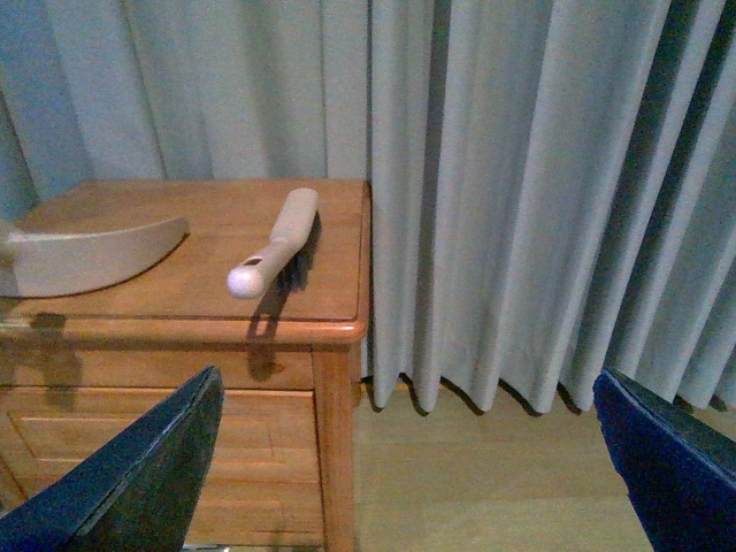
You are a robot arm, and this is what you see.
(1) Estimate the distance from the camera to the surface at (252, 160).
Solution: 0.763 m.
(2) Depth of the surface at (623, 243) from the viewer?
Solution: 0.810 m.
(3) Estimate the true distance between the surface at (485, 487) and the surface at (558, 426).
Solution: 0.248 m.
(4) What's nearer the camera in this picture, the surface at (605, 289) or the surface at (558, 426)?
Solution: The surface at (605, 289).
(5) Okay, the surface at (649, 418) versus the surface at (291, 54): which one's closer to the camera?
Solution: The surface at (649, 418).
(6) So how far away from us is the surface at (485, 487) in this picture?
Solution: 0.880 m.
